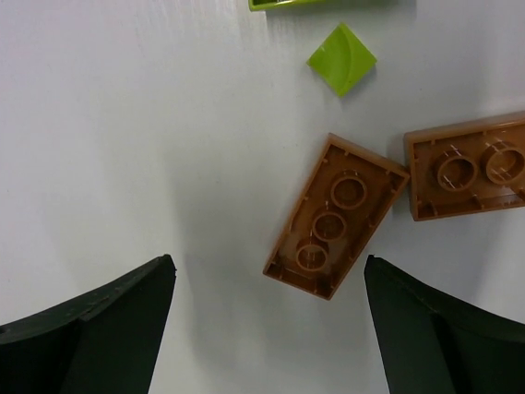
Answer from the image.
Depth check: which is nearer the camera, the lime-green square tile at pixel [340, 58] or the upturned orange brick at pixel [335, 216]? Reply in plain English.
Answer: It's the lime-green square tile.
Work out how far the longer orange brick at pixel [493, 171] is from the camera's viewpoint. [inches] Reply in plain English.
Answer: Somewhere near 4.9 in.
Let's figure out how wide the lime-green square tile at pixel [340, 58] is. [inches] Reply in plain English.
Answer: roughly 0.6 in
